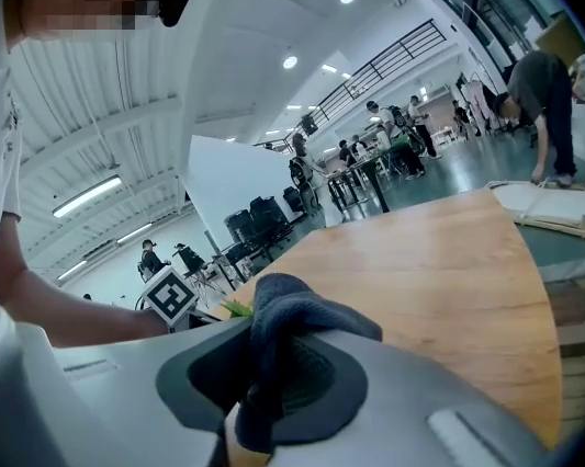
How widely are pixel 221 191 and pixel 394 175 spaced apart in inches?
175.36

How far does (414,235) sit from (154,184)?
162.91 inches

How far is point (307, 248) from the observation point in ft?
3.05

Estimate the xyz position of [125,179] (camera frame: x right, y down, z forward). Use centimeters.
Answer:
(-307.6, -105.8, 211.1)

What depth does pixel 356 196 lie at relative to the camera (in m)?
3.44

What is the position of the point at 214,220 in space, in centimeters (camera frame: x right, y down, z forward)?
(-170.0, -28.4, 337.1)

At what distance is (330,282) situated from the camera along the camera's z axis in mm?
509

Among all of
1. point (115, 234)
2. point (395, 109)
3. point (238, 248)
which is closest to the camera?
point (238, 248)

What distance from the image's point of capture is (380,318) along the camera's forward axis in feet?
0.97

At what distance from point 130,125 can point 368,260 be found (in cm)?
255.1

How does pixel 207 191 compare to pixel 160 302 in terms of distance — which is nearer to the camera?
pixel 160 302

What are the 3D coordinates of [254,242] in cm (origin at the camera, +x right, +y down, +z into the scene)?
(-46.6, 11.4, 197.4)

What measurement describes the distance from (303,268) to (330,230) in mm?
399

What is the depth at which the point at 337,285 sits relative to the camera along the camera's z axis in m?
0.48

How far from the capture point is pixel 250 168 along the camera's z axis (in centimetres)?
446.2

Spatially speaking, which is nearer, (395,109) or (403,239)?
(403,239)

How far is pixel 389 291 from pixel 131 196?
4.17 metres

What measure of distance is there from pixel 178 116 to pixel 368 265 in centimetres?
268.2

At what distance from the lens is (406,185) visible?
2844mm

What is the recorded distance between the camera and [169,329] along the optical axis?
0.18m

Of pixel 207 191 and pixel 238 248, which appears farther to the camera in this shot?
pixel 207 191

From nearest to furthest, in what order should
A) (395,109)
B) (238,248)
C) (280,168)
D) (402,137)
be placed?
(402,137), (238,248), (395,109), (280,168)

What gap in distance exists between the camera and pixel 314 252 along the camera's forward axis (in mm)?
822
